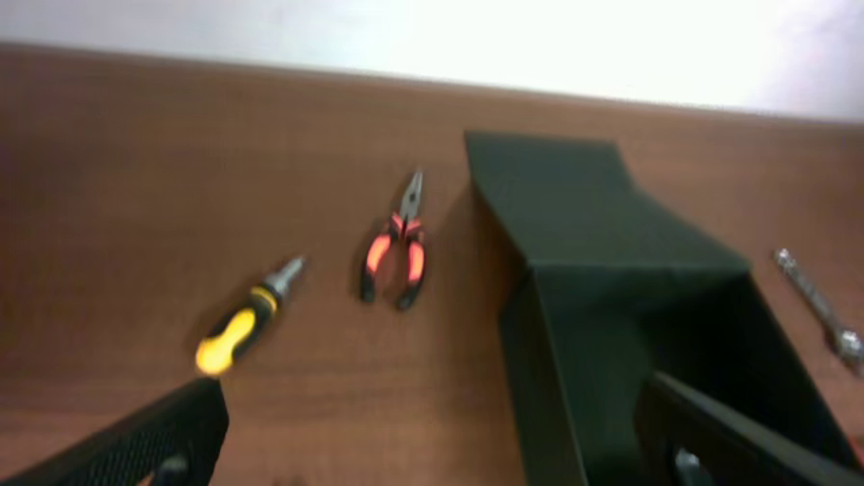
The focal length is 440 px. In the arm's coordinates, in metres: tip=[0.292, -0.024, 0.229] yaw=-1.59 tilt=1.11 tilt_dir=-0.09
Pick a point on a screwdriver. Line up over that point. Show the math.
Screwdriver: pixel (235, 332)
Where the gripper would land: below the image
Error right in the image ≈ -0.107 m
Error up in the image ≈ 0.105 m
Image right, in the arm's axes = (cos(yaw), sin(yaw)) = (cos(-1.59), sin(-1.59)) = (-0.019, -1.000)
Image up, in the arm's axes = (-sin(yaw), cos(yaw)) = (1.000, -0.019)
Move = error right · image right + error up · image up = -0.107 · (-0.019, -1.000) + 0.105 · (1.000, -0.019) = (0.107, 0.105) m
Target = tip + move = (0.292, -0.024) + (0.107, 0.105) = (0.399, 0.081) m
Length of the move = √(0.107² + 0.105²) = 0.150 m
Lined up already (within 0.02 m)? 0.150 ≥ 0.02, so no
